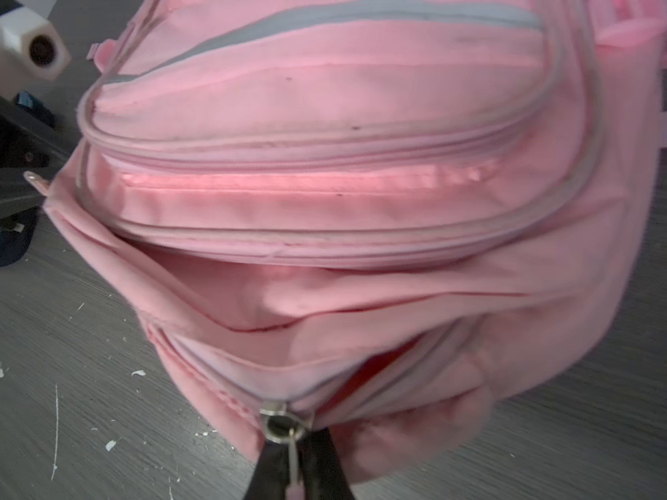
<question>How far is the point at (x=207, y=169) from me, looking through this camera? Give it in centimetres. Use a full sentence.</question>
<answer>From where the picture was taken, the point at (x=207, y=169) is about 9.5 cm away.</answer>
<question>If you measured from the camera, how much farther would the point at (x=525, y=438) be than the metal zip slider at (x=282, y=420)? Give it in centimetres. Use a full sentence.</question>
<answer>The camera's distance to the point at (x=525, y=438) is greater than its distance to the metal zip slider at (x=282, y=420) by 9.9 cm.</answer>
<question>Which is at a greater distance from the camera, the point at (x=289, y=465) or the point at (x=116, y=336)? Use a full sentence.</question>
<answer>Of the point at (x=289, y=465) and the point at (x=116, y=336), the one with the larger depth is the point at (x=116, y=336).</answer>
<question>So how far away from us is the point at (x=284, y=251) in this picture? Give it in centimetres. Use a full sentence.</question>
<answer>The picture puts the point at (x=284, y=251) at a depth of 8.9 cm.</answer>
